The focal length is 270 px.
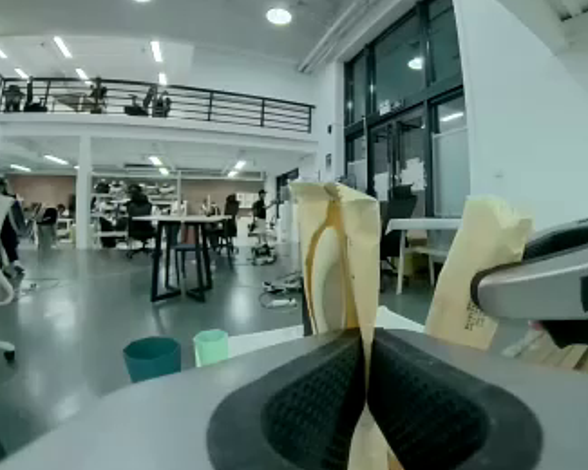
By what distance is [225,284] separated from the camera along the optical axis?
126.97 inches

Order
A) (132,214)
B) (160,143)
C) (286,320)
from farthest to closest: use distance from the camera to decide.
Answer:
(160,143) → (132,214) → (286,320)

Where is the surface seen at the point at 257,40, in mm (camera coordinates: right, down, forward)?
(-1142, -4864, 6069)

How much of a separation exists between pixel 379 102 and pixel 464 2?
2687mm

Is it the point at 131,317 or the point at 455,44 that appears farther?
the point at 455,44

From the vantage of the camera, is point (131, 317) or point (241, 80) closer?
point (131, 317)

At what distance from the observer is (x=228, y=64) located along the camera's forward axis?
635.7 centimetres

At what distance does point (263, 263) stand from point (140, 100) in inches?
196.65

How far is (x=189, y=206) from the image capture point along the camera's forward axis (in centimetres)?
960.0

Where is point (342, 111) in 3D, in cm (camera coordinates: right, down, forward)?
(110.1, -301.3, 614.2)

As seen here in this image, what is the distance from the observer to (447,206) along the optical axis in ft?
11.862

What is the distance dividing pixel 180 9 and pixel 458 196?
7.266m

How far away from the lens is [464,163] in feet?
10.657

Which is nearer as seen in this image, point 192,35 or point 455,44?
point 455,44

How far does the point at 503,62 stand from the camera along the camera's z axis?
213.8cm

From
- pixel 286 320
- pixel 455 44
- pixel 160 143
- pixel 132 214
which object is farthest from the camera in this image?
pixel 160 143

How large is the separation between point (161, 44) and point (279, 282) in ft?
25.523

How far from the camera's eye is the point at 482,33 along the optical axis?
7.539ft

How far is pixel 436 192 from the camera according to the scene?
3797 mm

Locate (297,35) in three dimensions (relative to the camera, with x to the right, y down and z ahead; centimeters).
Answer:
(-13.7, -513.9, 607.3)

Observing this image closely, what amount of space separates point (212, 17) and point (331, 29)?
297.7 centimetres

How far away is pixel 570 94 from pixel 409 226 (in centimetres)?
216.2

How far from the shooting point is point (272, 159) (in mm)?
7803
